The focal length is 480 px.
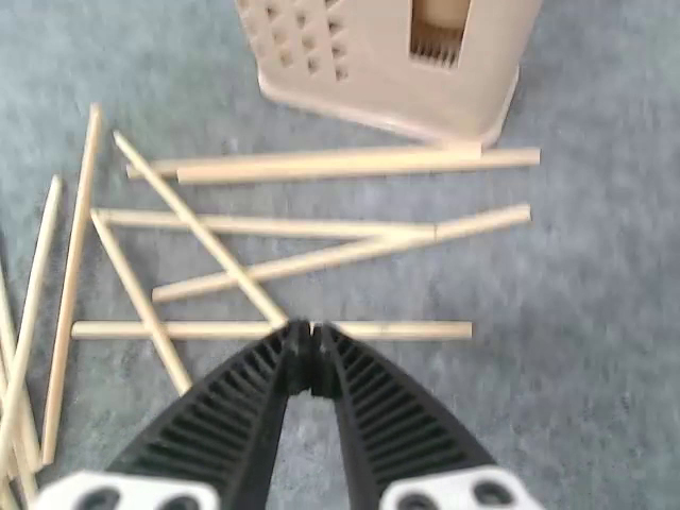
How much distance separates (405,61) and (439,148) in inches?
2.13

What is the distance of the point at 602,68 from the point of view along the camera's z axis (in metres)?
0.273

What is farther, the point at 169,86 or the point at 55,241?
the point at 169,86

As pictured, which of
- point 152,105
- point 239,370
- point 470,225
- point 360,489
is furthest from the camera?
point 152,105

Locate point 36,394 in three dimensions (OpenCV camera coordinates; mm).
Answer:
(-151, 67, 231)

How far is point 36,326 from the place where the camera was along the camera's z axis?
9.55 inches

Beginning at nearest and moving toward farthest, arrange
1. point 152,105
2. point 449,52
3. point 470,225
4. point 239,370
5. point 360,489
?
point 360,489, point 239,370, point 449,52, point 470,225, point 152,105

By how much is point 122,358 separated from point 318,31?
18.0cm

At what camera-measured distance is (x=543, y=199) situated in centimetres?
24.7

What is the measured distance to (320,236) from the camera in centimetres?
24.8

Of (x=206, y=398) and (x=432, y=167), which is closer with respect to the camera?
(x=206, y=398)

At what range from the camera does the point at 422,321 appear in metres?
0.230

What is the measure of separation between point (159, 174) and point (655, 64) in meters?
0.286

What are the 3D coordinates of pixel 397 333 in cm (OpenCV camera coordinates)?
(2.2, 3.7, 22.5)

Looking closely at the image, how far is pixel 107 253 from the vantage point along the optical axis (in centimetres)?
25.4

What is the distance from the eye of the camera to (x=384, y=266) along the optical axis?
0.790 ft

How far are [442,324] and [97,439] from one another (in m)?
0.169

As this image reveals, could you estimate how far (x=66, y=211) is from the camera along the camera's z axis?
0.868 feet

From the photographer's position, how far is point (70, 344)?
0.781 feet

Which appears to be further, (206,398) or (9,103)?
(9,103)

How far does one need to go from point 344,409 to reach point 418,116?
0.635 ft

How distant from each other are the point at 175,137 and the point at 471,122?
166 millimetres

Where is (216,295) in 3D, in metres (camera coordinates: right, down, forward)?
(-0.068, 0.020, 0.242)
